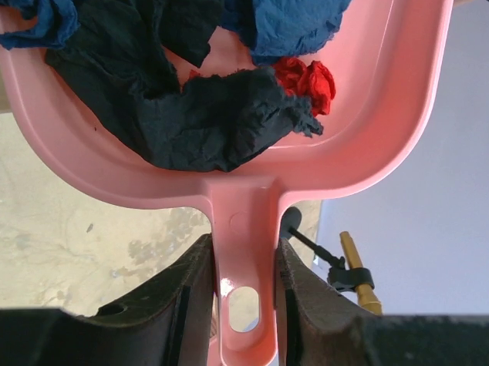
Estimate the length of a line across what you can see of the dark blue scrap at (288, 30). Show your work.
True size ≈ 4.0 cm
Endpoints: (231, 30), (338, 30)
Apparent size = 338 - 231 = 107 px
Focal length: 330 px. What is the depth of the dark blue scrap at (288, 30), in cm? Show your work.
Distance from the camera = focal length · true size / apparent size = 330 · 4.0 / 107 = 12.3 cm
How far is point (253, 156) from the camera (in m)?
0.125
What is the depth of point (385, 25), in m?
0.131
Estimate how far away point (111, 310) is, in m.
0.069
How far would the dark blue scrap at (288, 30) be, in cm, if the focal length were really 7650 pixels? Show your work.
Distance from the camera = focal length · true size / apparent size = 7650 · 4.0 / 107 = 286.0 cm
